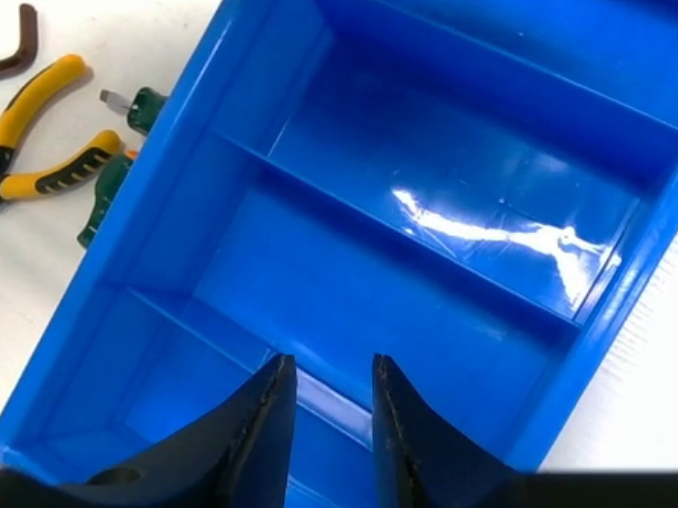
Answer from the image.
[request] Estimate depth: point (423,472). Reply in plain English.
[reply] Roughly 75 mm.
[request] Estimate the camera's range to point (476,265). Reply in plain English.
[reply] Roughly 291 mm.
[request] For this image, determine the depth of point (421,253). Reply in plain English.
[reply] The camera is 296 mm from point (421,253).
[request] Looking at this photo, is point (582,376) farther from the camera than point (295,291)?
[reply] no
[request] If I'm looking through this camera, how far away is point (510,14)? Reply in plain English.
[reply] Its depth is about 307 mm.
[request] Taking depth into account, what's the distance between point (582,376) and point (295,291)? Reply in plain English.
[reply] That's roughly 160 mm.
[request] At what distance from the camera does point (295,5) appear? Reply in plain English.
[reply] Point (295,5) sits about 287 mm away.
